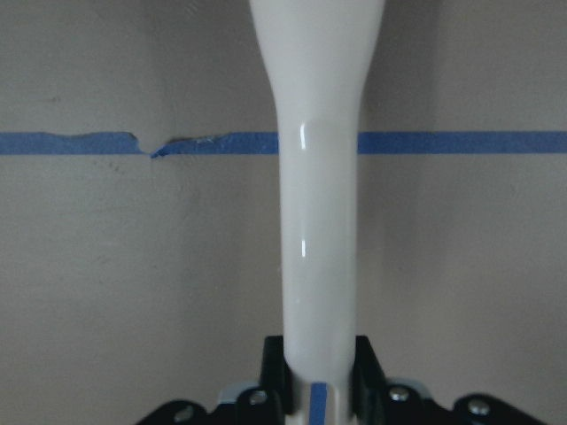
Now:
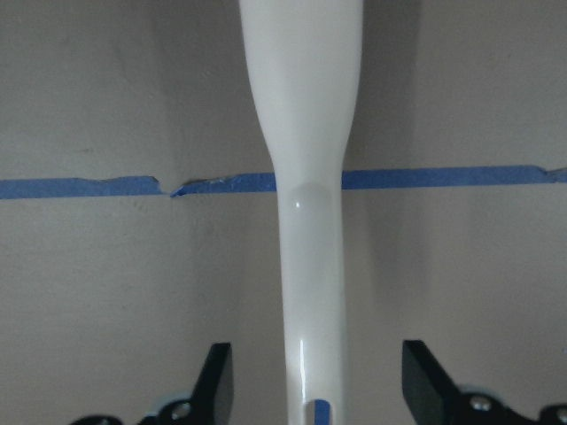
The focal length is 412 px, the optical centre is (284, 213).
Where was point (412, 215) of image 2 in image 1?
[428, 186]
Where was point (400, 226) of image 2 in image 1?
[413, 198]
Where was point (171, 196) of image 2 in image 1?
[152, 156]
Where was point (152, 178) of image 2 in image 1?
[130, 135]
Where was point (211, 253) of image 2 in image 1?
[198, 224]
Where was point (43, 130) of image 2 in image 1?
[2, 74]
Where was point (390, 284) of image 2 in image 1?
[399, 264]
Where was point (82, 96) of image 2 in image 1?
[46, 33]
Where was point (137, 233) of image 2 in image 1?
[114, 198]
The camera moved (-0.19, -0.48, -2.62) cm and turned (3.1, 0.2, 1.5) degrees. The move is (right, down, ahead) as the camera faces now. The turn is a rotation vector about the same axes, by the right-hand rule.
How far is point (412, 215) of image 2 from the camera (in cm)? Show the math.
Same point in image 1: (428, 186)
Lens distortion: small
Corrected for the turn = (428, 186) rotated by (-3.1, -0.2, -1.5) degrees = (426, 205)
Shift in x = 426 − 412 = 14 px
Pixels from centre = 426 − 284 = 142 px
Depth = (focal length × move right − pixels from centre × move ahead) / shift = (412 × (-0.19) − 142 × (-2.62)) / 14 = (-78.28 − (-372.04)) / 14 = 293.76 / 14 = 21.0 cm
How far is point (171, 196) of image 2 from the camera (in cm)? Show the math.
Same point in image 1: (152, 156)
Lens distortion: small
Corrected for the turn = (152, 156) rotated by (-3.1, -0.2, -1.5) degrees = (150, 182)
Shift in x = 150 − 171 = -21 px
Pixels from centre = 150 − 284 = -134 px
Depth = (focal length × move right − pixels from centre × move ahead) / shift = (412 × (-0.19) − (-134) × (-2.62)) / (-21) = (-78.28 − 351.08) / (-21) = -429.36 / (-21) = 20.4 cm
